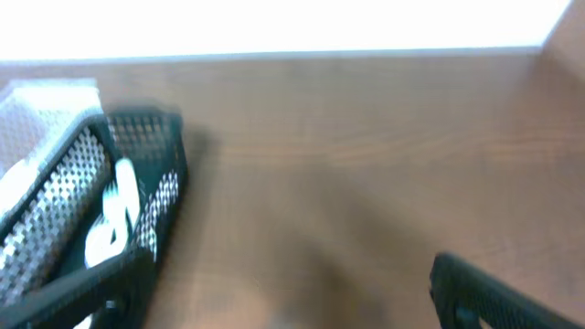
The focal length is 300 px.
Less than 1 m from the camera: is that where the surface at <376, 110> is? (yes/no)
Yes
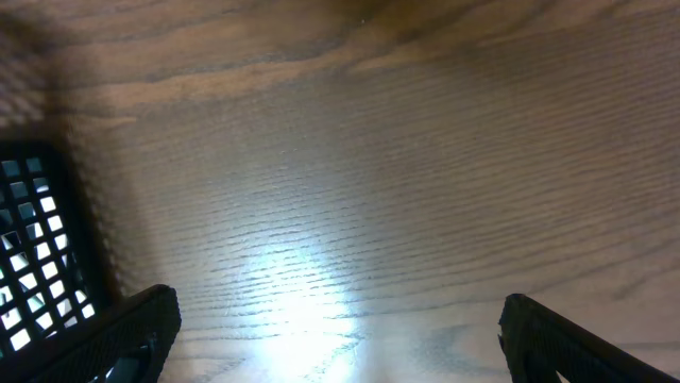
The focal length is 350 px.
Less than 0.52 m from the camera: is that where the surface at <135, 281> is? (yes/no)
Yes
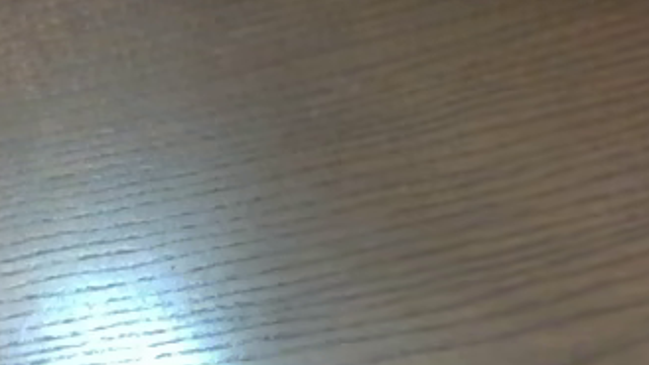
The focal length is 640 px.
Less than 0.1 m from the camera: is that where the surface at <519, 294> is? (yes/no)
No
